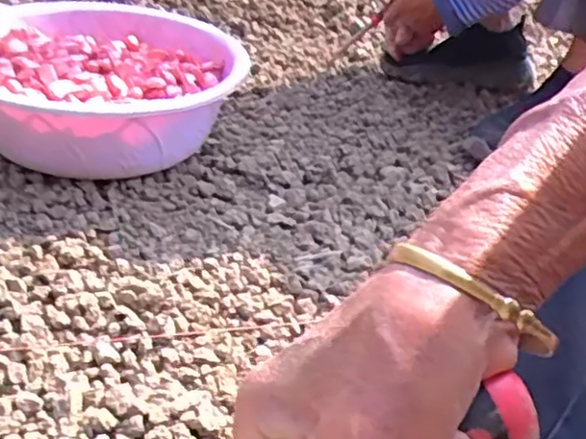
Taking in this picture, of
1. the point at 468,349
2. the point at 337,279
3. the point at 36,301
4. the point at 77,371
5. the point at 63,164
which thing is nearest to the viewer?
the point at 468,349

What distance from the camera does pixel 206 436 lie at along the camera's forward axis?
20.52 inches

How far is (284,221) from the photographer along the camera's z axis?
0.81 meters

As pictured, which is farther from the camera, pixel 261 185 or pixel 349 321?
pixel 261 185

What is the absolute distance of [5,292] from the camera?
2.056ft

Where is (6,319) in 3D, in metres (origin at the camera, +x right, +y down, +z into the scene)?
(-0.254, 0.089, 0.607)

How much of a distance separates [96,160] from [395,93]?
59.7 centimetres

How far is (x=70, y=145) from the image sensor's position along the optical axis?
778mm

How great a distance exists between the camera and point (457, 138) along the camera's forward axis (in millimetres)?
1068

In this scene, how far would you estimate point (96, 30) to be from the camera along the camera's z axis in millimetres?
993

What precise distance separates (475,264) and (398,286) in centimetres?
2.4

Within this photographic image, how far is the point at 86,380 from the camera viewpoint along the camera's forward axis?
56.2 cm

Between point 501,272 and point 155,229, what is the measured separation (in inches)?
23.58

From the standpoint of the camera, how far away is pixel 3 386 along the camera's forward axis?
1.819ft

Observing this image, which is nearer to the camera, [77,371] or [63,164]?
[77,371]

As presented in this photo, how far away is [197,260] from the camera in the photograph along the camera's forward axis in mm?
729

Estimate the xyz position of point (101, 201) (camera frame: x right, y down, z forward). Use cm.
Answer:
(-22.1, -2.1, 79.7)

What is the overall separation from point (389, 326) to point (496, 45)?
1238 mm

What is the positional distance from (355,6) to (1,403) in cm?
124.4

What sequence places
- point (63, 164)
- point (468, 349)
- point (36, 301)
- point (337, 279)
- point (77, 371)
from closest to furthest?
point (468, 349) < point (77, 371) < point (36, 301) < point (337, 279) < point (63, 164)

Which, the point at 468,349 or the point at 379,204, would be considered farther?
the point at 379,204

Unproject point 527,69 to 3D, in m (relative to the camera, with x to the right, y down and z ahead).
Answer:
(0.459, -0.293, 1.359)

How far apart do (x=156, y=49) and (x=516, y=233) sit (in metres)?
0.87
